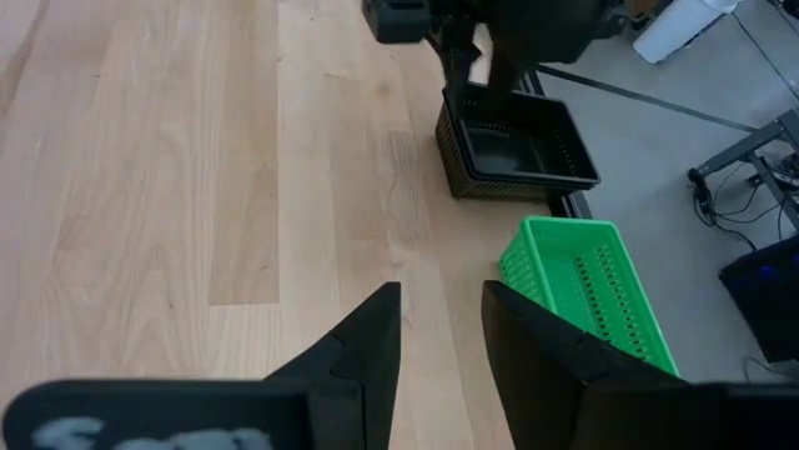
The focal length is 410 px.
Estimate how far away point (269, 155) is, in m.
0.35
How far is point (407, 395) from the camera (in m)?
0.30
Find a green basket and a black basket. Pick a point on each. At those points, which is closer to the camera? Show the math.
Green basket: pixel (567, 266), depth ≈ 41.0 cm
Black basket: pixel (514, 155), depth ≈ 46.7 cm
Comparison: 41.0 < 46.7
Answer: green basket
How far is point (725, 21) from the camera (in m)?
3.86
